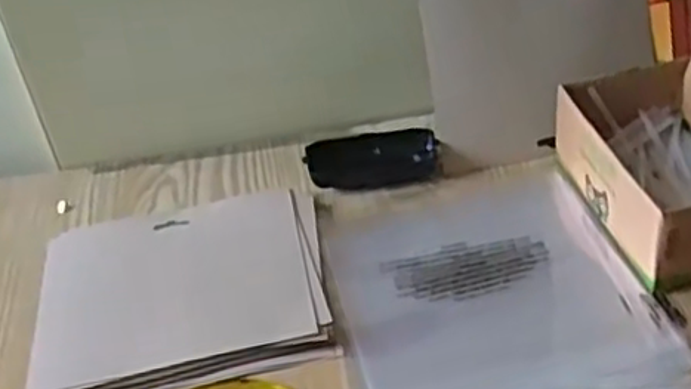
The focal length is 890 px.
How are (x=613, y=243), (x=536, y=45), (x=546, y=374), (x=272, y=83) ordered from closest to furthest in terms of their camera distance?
(x=546, y=374), (x=613, y=243), (x=536, y=45), (x=272, y=83)

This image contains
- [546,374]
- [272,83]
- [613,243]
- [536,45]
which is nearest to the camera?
[546,374]

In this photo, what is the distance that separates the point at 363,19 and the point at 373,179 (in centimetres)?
16.5

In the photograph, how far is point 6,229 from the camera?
2.576ft

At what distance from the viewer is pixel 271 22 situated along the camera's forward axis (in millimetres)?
814

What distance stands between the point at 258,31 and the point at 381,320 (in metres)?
0.317

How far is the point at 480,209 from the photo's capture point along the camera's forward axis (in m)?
0.726

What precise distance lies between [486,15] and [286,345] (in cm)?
31.9

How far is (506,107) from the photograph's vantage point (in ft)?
2.472

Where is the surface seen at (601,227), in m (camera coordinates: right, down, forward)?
(0.194, 0.025, 0.668)

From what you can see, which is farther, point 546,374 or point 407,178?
point 407,178

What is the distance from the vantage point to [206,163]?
827 mm

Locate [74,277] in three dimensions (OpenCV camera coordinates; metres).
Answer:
(-0.206, 0.063, 0.697)

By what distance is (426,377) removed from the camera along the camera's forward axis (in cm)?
58.8

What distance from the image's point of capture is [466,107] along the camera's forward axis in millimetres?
756

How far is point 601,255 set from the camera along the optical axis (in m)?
0.648

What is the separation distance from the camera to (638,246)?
61.9 centimetres

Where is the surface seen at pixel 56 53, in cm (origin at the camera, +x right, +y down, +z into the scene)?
(-24.2, -11.8, 76.8)

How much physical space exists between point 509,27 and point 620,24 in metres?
0.101

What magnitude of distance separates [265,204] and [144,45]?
0.180m

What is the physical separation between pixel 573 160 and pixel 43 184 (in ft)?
1.546

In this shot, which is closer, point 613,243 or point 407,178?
point 613,243

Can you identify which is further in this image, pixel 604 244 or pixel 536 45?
pixel 536 45
